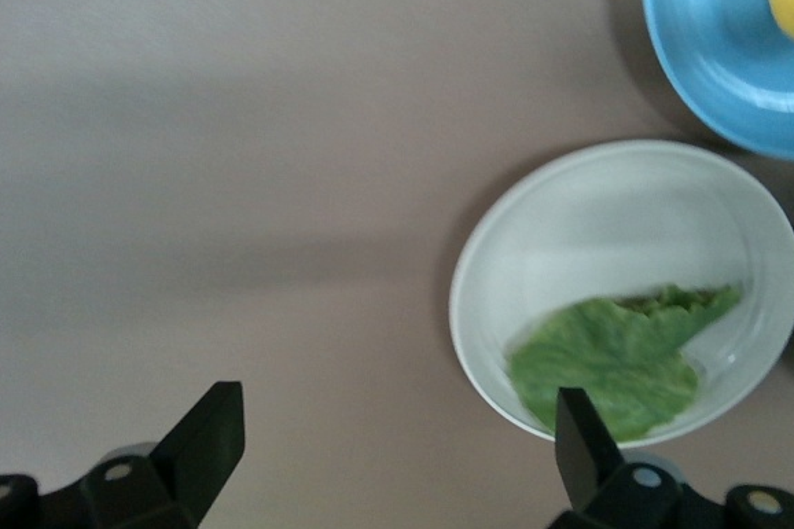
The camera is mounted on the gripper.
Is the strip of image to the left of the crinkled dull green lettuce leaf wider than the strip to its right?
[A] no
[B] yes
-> [B] yes
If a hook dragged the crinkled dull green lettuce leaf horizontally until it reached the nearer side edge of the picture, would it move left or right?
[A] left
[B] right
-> [B] right
